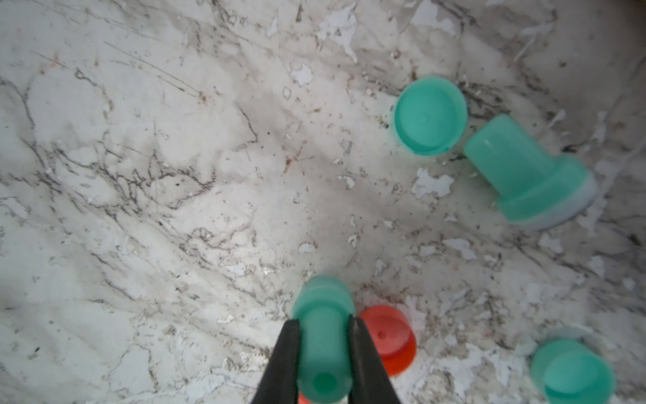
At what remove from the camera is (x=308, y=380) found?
76 millimetres

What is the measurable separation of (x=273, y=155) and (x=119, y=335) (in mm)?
117

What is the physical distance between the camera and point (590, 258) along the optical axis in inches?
4.20

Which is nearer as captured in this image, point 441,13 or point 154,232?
point 441,13

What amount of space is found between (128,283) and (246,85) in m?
0.11

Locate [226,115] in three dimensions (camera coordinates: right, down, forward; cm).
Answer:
(-4.1, -3.5, 10.7)

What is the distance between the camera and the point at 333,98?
10.3 centimetres

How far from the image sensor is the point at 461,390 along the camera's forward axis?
120 millimetres

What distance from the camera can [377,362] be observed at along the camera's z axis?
0.247 ft

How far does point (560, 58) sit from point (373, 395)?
0.411ft

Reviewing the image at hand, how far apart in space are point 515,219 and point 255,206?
0.324ft

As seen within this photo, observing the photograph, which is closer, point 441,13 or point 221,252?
point 441,13

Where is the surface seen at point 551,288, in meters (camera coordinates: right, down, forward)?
(0.095, 0.033, 0.110)

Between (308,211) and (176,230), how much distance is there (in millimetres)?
63

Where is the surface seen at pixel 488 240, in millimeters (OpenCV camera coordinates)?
(69, 15, 108)

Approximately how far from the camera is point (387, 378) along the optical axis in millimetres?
70

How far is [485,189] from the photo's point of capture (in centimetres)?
10.5

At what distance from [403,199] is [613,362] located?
0.11m

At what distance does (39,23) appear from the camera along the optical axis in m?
0.11

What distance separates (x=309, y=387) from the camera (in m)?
0.08
